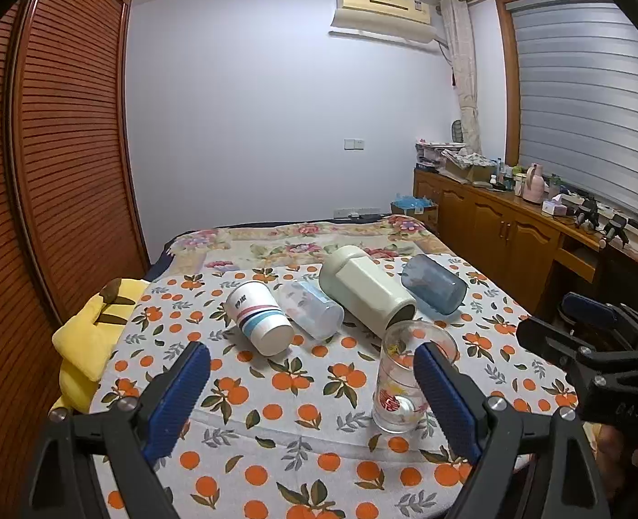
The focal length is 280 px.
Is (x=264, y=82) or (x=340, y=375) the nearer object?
(x=340, y=375)

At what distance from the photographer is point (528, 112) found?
1.400 m

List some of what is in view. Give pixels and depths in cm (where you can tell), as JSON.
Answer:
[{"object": "cloth-covered table", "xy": [270, 466], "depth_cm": 19.9}, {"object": "slatted wooden wardrobe", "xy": [42, 171]}, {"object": "large cream cup", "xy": [363, 287], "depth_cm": 36.4}, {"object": "yellow plush toy", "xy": [88, 335], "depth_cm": 41.5}, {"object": "floral blanket", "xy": [297, 239], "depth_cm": 139.9}, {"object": "cluttered wooden sideboard", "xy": [520, 234], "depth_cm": 128.9}]

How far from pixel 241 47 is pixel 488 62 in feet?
6.503

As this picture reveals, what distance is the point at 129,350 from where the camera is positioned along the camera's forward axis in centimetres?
31.5

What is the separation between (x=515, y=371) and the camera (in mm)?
287

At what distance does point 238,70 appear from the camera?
1731 mm

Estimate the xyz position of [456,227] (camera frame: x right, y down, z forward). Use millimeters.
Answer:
(1017, -244, 1882)

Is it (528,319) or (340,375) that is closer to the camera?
(528,319)

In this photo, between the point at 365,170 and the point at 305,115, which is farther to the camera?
the point at 365,170

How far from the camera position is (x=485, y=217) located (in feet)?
5.136

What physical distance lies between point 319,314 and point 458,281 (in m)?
0.220

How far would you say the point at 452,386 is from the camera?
0.262 ft

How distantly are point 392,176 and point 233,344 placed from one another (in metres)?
2.340

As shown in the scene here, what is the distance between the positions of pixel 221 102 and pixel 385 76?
1.372 m

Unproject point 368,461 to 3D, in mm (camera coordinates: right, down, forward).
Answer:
(47, 186, 205)

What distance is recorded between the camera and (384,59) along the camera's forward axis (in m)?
1.903

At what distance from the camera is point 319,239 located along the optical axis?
54.73 inches
